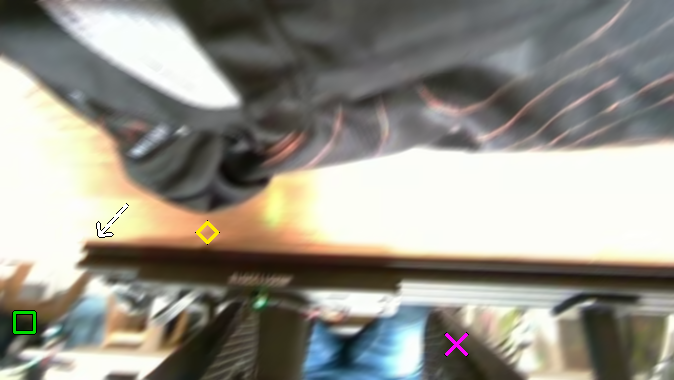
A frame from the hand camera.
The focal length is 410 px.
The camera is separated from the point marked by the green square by 48 inches.
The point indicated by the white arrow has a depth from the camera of 12 inches.
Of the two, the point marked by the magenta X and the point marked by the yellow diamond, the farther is the point marked by the yellow diamond.
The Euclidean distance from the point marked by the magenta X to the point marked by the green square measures 61 inches.
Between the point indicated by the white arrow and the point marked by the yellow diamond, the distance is 4 inches.
